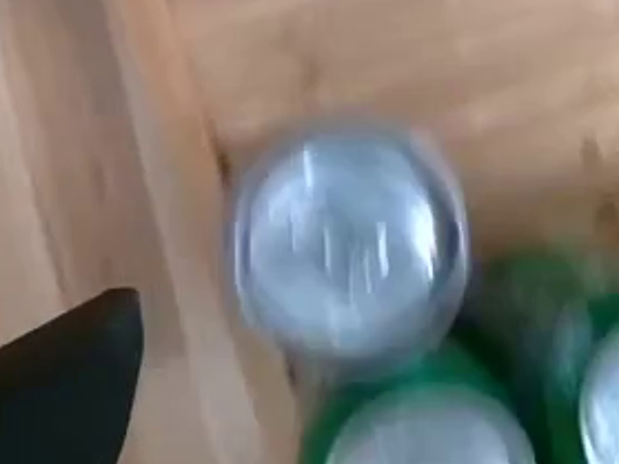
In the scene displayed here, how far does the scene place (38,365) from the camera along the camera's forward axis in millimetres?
80

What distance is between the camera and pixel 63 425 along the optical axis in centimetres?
8.4

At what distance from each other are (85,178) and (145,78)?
1.79 inches

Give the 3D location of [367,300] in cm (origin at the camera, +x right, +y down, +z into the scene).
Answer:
(1.4, 1.6, 16.9)

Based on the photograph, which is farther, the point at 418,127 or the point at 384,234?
the point at 418,127

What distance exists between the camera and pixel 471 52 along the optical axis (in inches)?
11.09

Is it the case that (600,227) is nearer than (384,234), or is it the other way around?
(384,234)

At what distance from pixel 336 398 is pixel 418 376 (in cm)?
2.3

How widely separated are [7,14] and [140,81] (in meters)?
0.06

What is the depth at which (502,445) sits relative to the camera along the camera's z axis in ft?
0.55

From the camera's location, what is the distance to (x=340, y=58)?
0.28 meters

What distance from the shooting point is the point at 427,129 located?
0.28 m

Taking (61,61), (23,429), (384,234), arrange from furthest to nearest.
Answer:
(61,61), (384,234), (23,429)

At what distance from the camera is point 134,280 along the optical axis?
0.29 metres

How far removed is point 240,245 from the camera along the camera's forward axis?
17.0 centimetres

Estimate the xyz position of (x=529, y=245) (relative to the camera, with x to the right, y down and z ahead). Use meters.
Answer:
(0.090, 0.005, 0.291)

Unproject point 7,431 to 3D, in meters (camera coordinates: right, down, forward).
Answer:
(-0.029, 0.019, 0.073)

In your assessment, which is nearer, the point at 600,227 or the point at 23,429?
the point at 23,429

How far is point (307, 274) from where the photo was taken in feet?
0.55

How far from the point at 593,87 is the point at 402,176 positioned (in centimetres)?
15.8

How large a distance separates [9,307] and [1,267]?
1.6 cm

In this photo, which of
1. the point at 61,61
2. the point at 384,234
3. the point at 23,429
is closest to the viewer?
the point at 23,429

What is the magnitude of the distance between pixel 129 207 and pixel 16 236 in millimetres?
45
